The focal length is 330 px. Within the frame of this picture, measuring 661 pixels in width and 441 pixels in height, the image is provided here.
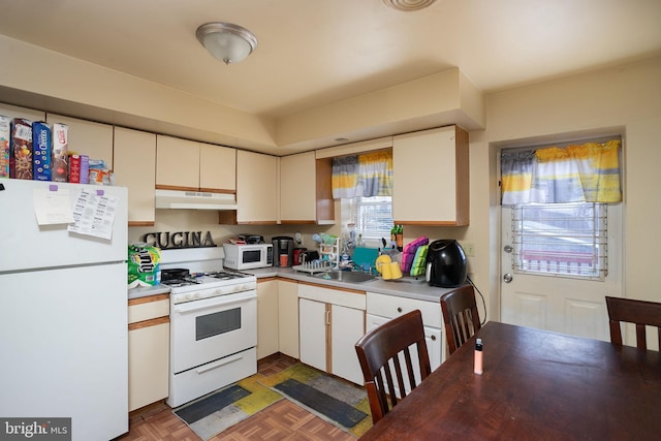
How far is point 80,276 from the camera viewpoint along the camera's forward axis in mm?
1840

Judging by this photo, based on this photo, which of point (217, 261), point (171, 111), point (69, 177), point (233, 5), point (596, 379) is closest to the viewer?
point (596, 379)

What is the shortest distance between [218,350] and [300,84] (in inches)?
82.5

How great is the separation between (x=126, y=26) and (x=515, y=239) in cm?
292

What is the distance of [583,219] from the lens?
2344 mm

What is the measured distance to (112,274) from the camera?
6.44ft

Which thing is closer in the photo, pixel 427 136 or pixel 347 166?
pixel 427 136

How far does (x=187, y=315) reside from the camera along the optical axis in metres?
2.37

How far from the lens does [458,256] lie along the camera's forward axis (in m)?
2.32

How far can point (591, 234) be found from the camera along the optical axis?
2.32m

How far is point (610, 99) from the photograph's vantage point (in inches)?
82.0

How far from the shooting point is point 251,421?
7.14 ft

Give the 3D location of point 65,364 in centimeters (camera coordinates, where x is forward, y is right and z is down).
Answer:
(179, -144, 78)

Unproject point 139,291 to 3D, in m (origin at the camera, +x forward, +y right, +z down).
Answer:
(2.22, -1.29, 0.48)

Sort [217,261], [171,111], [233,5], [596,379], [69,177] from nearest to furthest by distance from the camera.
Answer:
[596,379] → [233,5] → [69,177] → [171,111] → [217,261]

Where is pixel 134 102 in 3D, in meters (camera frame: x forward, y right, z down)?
(2.20, -1.31, -0.79)

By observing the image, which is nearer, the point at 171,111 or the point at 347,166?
the point at 171,111

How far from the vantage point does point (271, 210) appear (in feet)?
11.2

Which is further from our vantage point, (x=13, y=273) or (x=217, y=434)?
(x=217, y=434)

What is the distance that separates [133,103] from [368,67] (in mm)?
1569

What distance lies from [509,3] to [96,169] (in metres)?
2.39

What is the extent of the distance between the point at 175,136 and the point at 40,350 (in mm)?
1703

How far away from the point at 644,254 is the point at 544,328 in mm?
821
